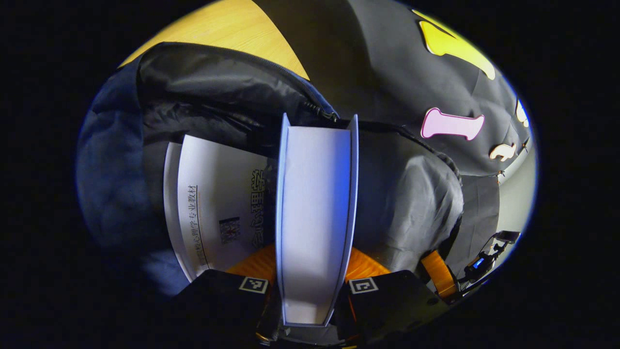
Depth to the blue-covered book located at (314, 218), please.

89 millimetres

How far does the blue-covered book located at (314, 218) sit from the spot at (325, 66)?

432 millimetres

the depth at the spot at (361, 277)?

76 millimetres

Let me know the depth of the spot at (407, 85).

283 millimetres

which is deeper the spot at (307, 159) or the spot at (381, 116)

The spot at (381, 116)

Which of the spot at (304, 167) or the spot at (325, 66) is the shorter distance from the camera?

The spot at (304, 167)

